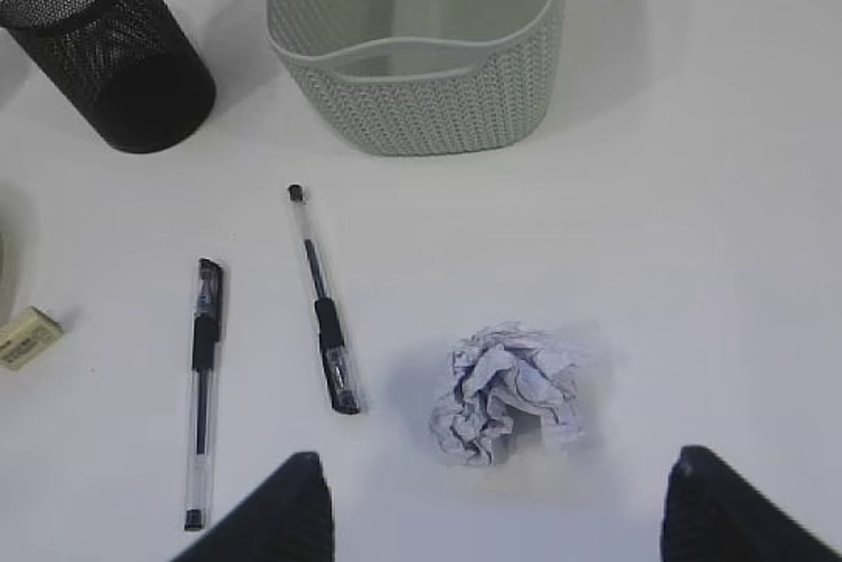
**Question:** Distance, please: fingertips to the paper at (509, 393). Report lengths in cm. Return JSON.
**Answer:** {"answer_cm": 21.1}

